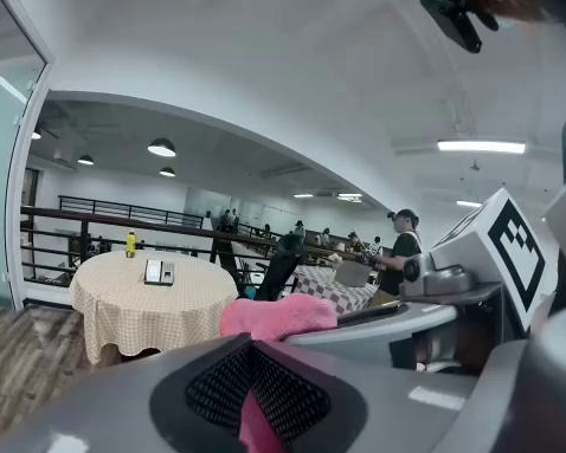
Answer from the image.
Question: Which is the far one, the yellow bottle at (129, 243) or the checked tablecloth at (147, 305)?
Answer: the yellow bottle

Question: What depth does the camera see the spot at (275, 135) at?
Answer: approximately 2.17 m

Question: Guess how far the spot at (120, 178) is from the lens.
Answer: approximately 5.20 m

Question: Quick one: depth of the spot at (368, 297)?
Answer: approximately 1.65 m

